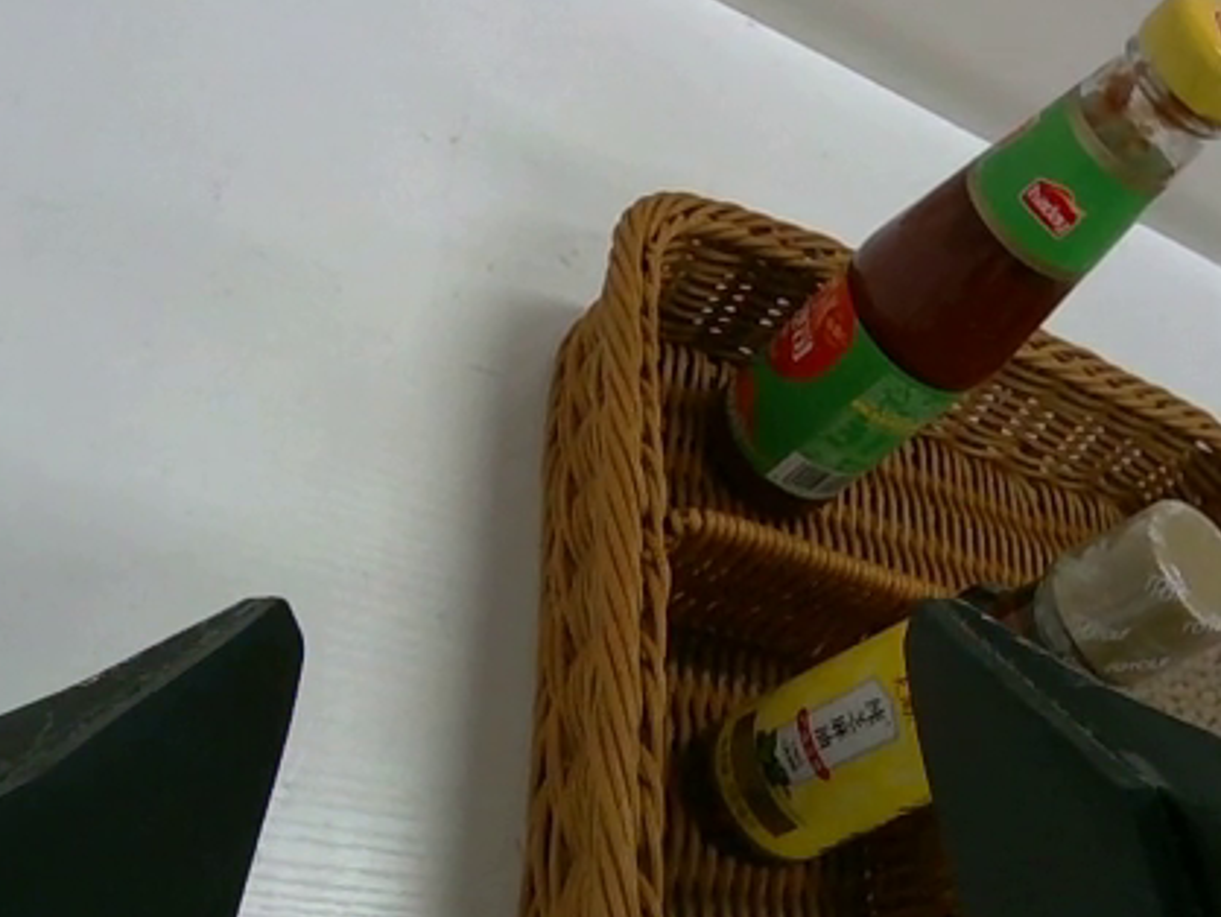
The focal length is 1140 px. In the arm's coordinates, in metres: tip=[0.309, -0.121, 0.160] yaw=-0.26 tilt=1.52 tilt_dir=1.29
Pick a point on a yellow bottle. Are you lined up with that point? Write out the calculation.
Yellow bottle: pixel (845, 734)
Going straight down, the gripper lands at: (280, 912)
Error right in the image ≈ 0.102 m
Error up in the image ≈ 0.035 m
Image right, in the arm's axes = (cos(yaw), sin(yaw)) = (cos(-0.26), sin(-0.26)) = (0.966, -0.257)
Image up, in the arm's axes = (-sin(yaw), cos(yaw)) = (0.257, 0.966)
Move = error right × image right + error up × image up = 0.102 × (0.966, -0.257) + 0.035 × (0.257, 0.966) = (0.108, 0.008) m
New position = tip + move = (0.309, -0.121) + (0.108, 0.008) = (0.417, -0.113) m
Length of the move = √(0.108² + 0.008²) = 0.108 m
Lined up (within 0.02 m)? 0.108 ≥ 0.02, so no
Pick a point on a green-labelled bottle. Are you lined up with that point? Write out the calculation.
Green-labelled bottle: pixel (947, 278)
Going straight down, the gripper lands at: (280, 912)
Error right in the image ≈ 0.112 m
Error up in the image ≈ 0.147 m
Image right, in the arm's axes = (cos(yaw), sin(yaw)) = (cos(-0.26), sin(-0.26)) = (0.966, -0.257)
Image up, in the arm's axes = (-sin(yaw), cos(yaw)) = (0.257, 0.966)
Move = error right × image right + error up × image up = 0.112 × (0.966, -0.257) + 0.147 × (0.257, 0.966) = (0.146, 0.113) m
New position = tip + move = (0.309, -0.121) + (0.146, 0.113) = (0.455, -0.008) m
Length of the move = √(0.146² + 0.113²) = 0.185 m
Lined up (within 0.02 m)? 0.185 ≥ 0.02, so no
